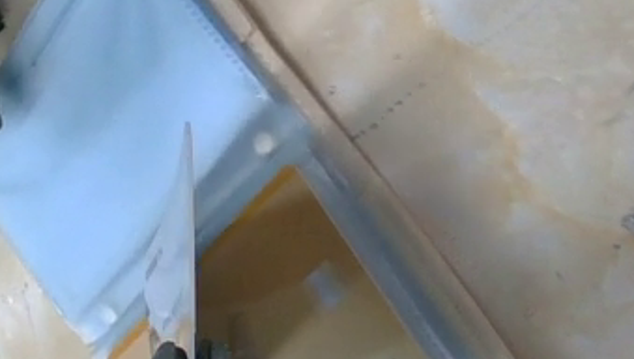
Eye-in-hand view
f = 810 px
real distance the spot at pixel (219, 79) to the spot at pixel (23, 139) - 7 centimetres
the spot at pixel (560, 120) range from camera - 16 centimetres
the spot at pixel (60, 266) depth - 22 centimetres
Euclidean the spot at pixel (242, 182)–the spot at pixel (560, 120) - 7 centimetres
shallower of the spot at pixel (23, 139) and the spot at pixel (219, 79) - The spot at pixel (219, 79)
the spot at pixel (60, 266) to the spot at pixel (427, 114) straight line - 11 centimetres
